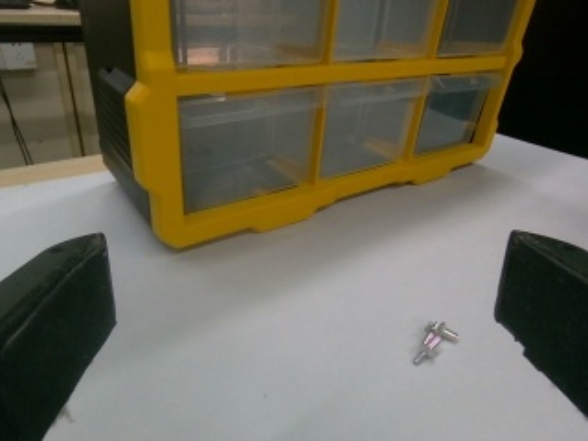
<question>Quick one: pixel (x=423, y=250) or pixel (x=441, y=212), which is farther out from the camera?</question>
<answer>pixel (x=441, y=212)</answer>
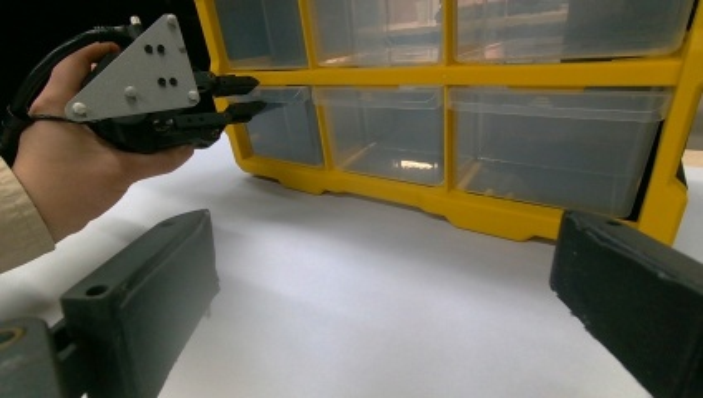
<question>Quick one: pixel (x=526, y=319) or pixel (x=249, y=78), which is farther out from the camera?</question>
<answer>pixel (x=249, y=78)</answer>
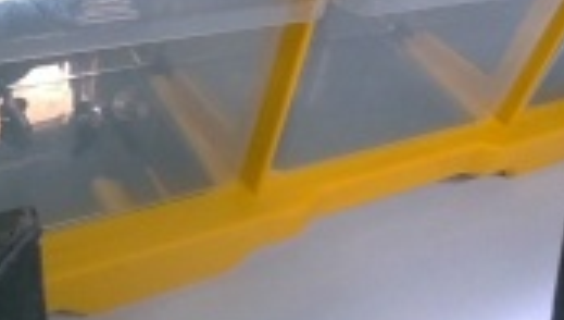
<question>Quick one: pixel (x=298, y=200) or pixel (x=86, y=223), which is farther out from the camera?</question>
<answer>pixel (x=298, y=200)</answer>
